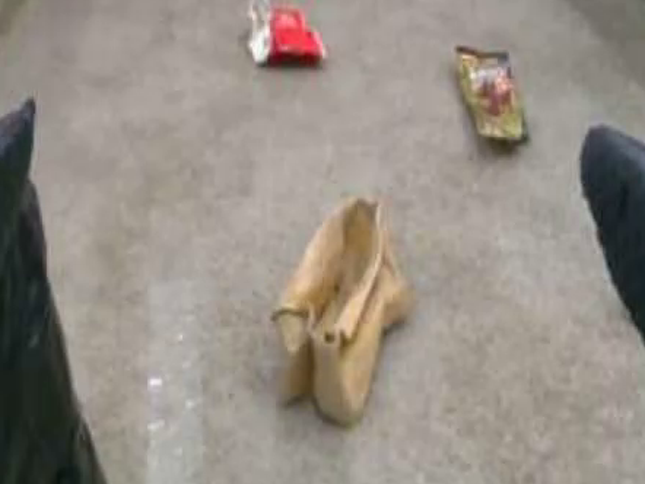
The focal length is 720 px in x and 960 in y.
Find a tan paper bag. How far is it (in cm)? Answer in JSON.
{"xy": [342, 308], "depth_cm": 63.3}
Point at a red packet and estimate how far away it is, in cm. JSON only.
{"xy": [285, 38], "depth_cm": 106.4}
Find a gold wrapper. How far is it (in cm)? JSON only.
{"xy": [492, 95], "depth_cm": 95.5}
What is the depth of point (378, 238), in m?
0.675
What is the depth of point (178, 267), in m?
0.748
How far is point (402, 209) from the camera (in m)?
0.799
